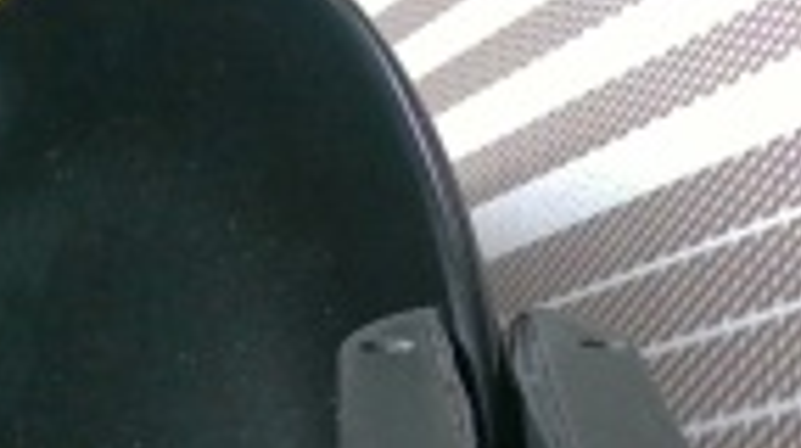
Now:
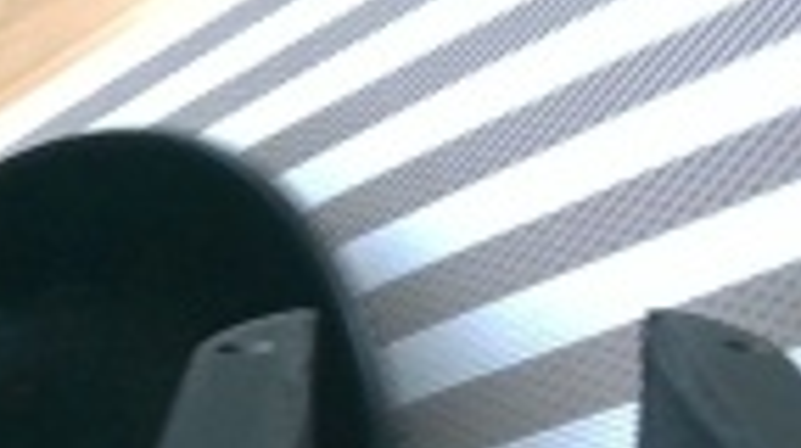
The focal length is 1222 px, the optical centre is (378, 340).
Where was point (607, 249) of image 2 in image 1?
out of view
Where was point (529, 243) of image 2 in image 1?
out of view
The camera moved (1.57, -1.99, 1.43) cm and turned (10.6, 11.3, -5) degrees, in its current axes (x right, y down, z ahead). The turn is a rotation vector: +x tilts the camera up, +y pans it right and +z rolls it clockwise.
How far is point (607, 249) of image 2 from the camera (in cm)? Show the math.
Match in image 1: out of view, so can't triangulate
Depth by eye ≈ 16.4 cm
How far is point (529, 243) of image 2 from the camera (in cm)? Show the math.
Match in image 1: out of view, so can't triangulate
Depth by eye ≈ 17.4 cm
